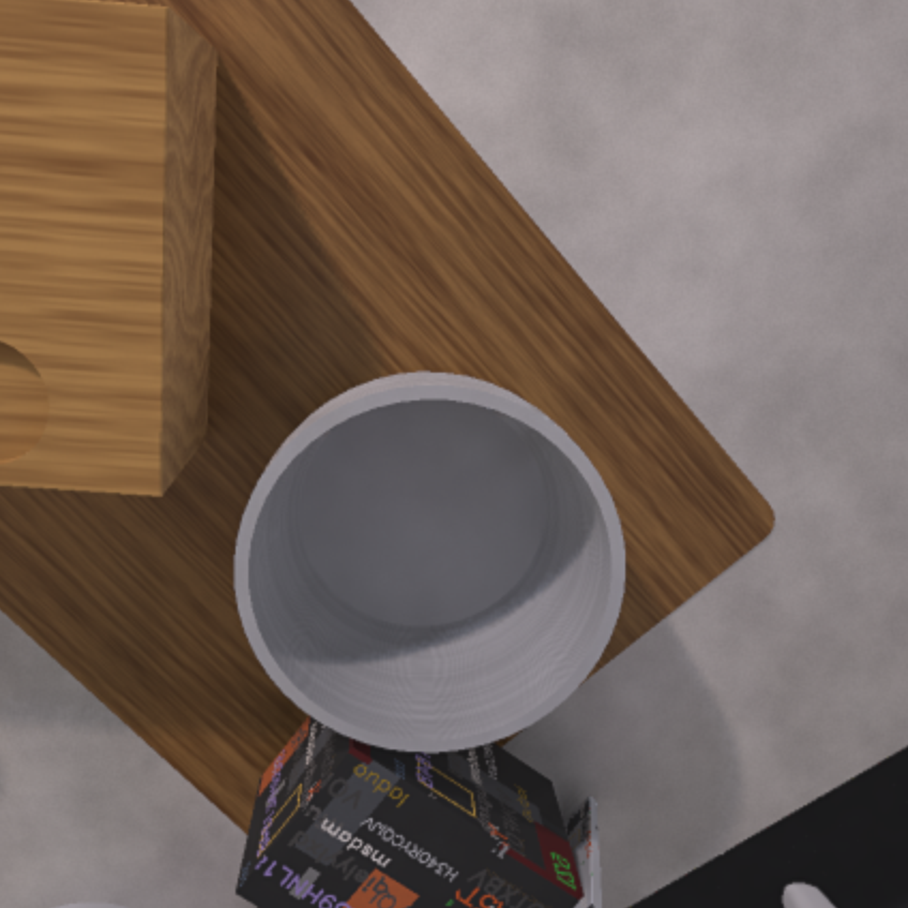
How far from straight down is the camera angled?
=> 15°
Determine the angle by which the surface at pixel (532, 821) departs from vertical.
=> 0°
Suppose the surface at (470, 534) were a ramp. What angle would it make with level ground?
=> 0°
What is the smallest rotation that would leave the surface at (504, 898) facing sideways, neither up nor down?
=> 90°
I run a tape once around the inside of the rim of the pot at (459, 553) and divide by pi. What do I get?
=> 4.3 in
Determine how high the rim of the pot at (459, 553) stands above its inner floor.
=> 2.6 in
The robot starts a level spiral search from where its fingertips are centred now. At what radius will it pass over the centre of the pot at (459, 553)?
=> 1.4 in
